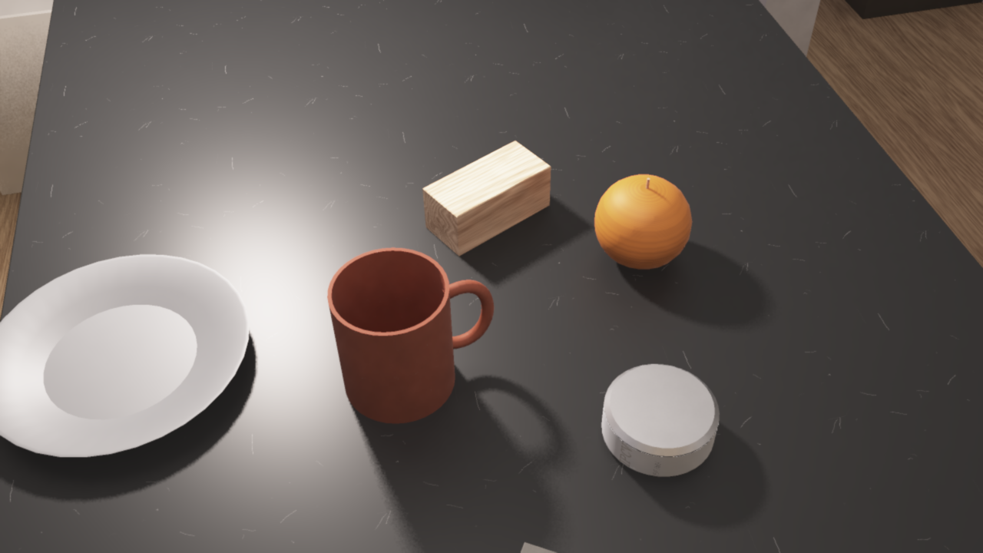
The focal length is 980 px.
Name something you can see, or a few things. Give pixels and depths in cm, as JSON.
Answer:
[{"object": "block", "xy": [487, 197], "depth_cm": 87.1}, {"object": "can", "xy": [660, 420], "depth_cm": 71.3}]

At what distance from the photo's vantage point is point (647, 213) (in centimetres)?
81.9

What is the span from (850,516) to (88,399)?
58.5 cm

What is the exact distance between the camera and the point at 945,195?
7.709 ft

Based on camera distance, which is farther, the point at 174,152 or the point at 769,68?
the point at 769,68

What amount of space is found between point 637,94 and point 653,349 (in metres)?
0.363

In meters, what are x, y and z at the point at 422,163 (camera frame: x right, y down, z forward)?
(-0.069, -0.113, 0.983)

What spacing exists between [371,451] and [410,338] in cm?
10.6

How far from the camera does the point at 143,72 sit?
1107mm

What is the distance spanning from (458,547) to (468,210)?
30.4 centimetres

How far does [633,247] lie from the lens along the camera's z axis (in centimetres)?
82.7

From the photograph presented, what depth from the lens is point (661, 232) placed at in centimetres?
82.0

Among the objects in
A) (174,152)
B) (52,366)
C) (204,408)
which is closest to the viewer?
(204,408)

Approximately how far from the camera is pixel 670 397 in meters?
0.728

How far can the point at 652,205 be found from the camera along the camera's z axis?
821 millimetres

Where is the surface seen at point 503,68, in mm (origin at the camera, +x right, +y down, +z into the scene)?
(13, -234, 1101)

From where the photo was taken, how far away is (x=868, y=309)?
0.835 m

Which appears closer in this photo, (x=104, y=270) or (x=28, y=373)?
(x=28, y=373)
